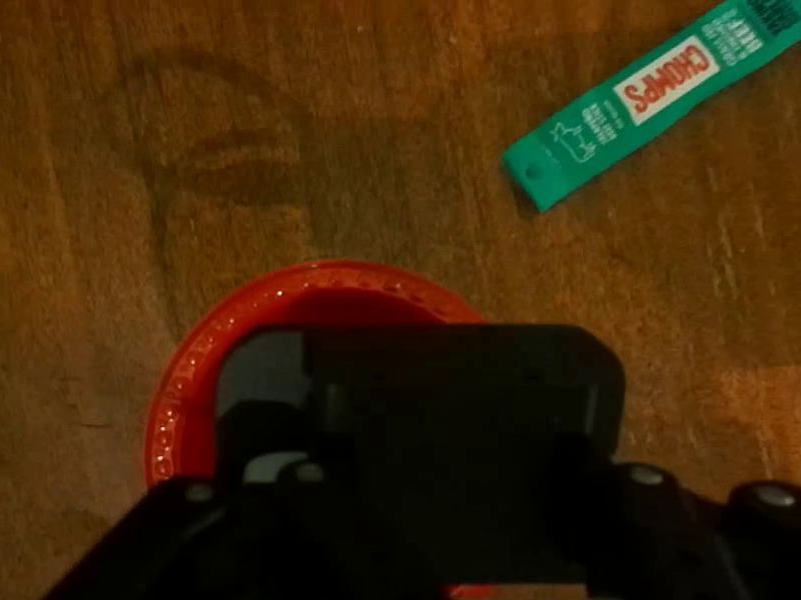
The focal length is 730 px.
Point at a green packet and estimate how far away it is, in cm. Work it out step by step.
Position in the image: (740, 36)
Endpoints: (658, 49), (696, 105)
Apparent size = √((696 - 658)² + (105 - 49)²) = 68 px
True size ≈ 3.1 cm
Depth = focal length · true size / apparent size = 730 · 3.1 / 68 = 33.3 cm
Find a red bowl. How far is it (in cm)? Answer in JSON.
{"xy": [336, 293], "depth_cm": 27.5}
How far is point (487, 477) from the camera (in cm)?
14.2
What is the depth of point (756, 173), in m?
0.343
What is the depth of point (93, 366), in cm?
32.0
